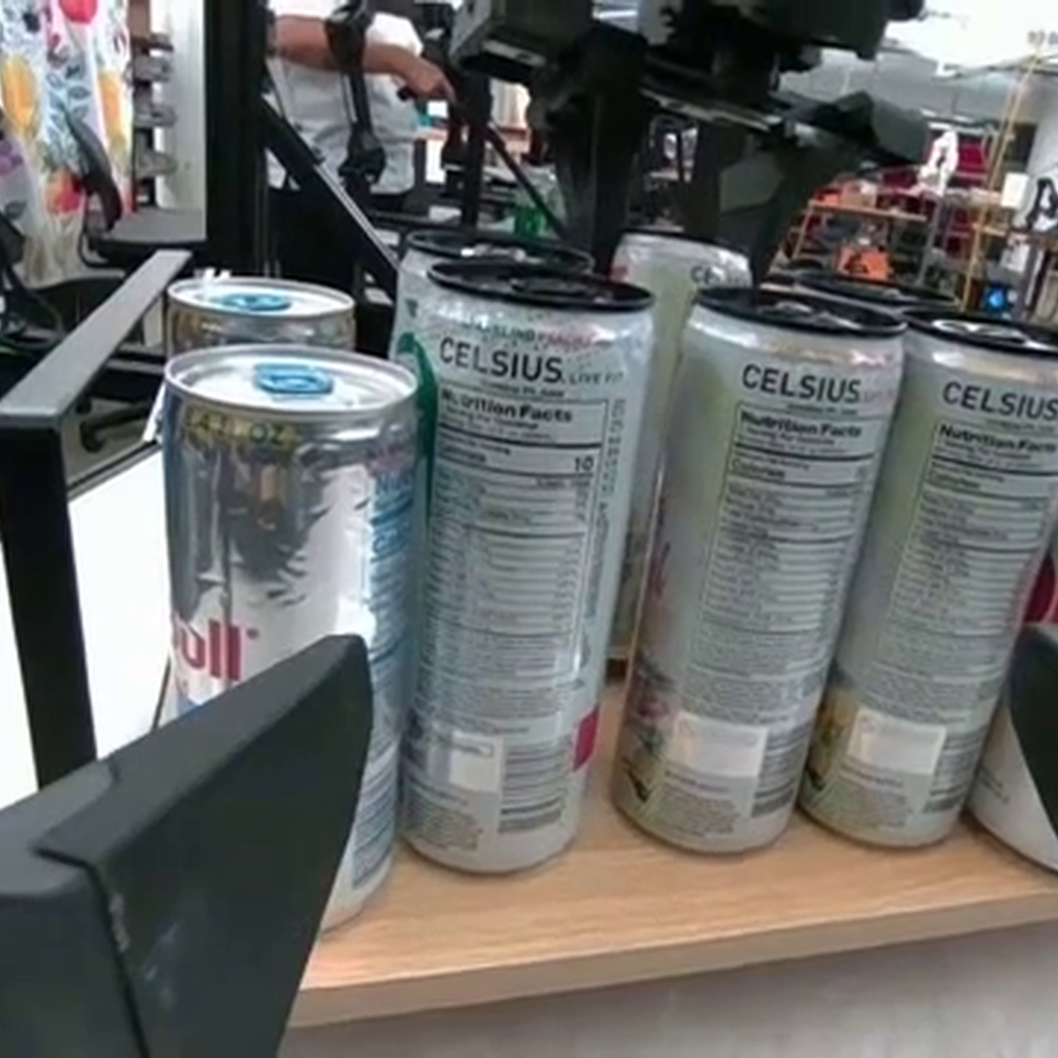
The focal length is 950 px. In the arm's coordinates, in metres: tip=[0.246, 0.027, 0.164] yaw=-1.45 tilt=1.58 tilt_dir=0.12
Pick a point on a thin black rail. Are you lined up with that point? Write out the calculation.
Thin black rail: at (36, 559)
Spot straight below the gripper: below the picture
Gap right in the picture ~ -0.109 m
Gap up in the picture ~ 0.060 m
Picture right, in the arm's axes = (cos(yaw), sin(yaw)) = (cos(-1.45), sin(-1.45)) = (0.121, -0.993)
Picture up, in the arm's axes = (-sin(yaw), cos(yaw)) = (0.993, 0.121)
Move = gap right * picture right + gap up * picture up = -0.109 * (0.121, -0.993) + 0.060 * (0.993, 0.121) = (0.046, 0.115) m
New position = tip + move = (0.246, 0.027) + (0.046, 0.115) = (0.292, 0.142) m
Length of the move = sqrt(0.046**2 + 0.115**2) = 0.124 m
Lined up (within 0.02 m)? 0.124 >= 0.02, so no
